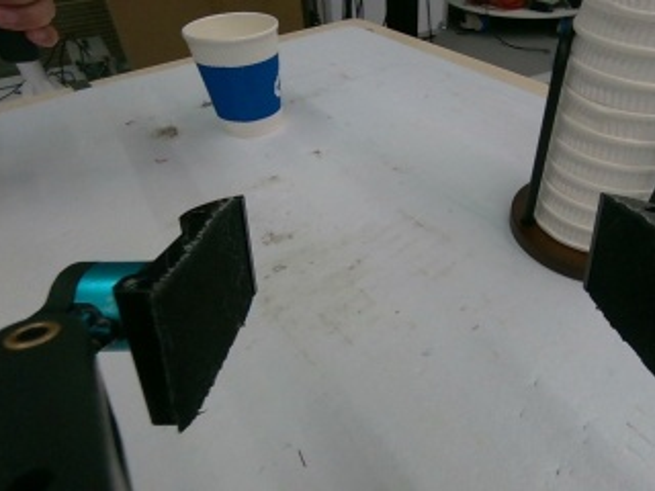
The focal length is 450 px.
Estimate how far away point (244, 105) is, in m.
0.393
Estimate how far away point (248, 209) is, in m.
0.333
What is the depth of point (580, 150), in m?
0.242
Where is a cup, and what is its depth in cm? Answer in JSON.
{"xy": [236, 76], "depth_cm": 37.2}
